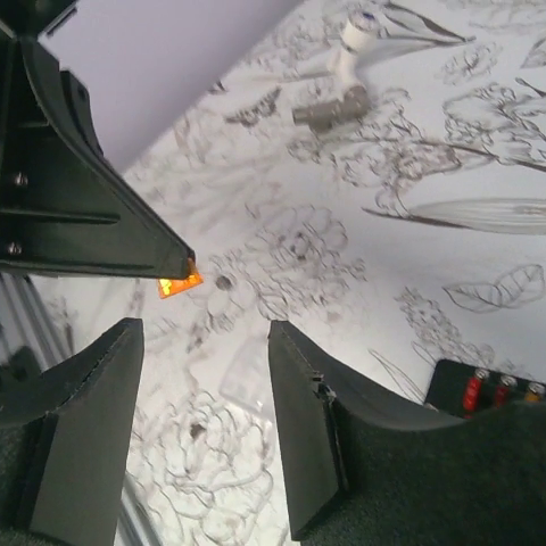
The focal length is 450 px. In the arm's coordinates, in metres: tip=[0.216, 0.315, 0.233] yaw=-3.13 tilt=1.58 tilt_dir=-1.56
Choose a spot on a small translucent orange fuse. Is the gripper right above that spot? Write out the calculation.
Small translucent orange fuse: at (168, 287)
Spot straight below the gripper: (359, 491)
Error right in the picture ≈ -0.021 m
Error up in the picture ≈ 0.035 m
Picture right, in the arm's axes = (cos(yaw), sin(yaw)) = (cos(-3.13), sin(-3.13)) = (-1.000, -0.012)
Picture up, in the arm's axes = (-sin(yaw), cos(yaw)) = (0.012, -1.000)
Move = error right × picture right + error up × picture up = -0.021 × (-1.000, -0.012) + 0.035 × (0.012, -1.000) = (0.021, -0.035) m
Target = tip + move = (0.216, 0.315) + (0.021, -0.035) = (0.237, 0.280) m
Distance to move = √(0.021² + (-0.035)²) = 0.041 m
Lined up (within 0.02 m)? 0.041 ≥ 0.02, so no
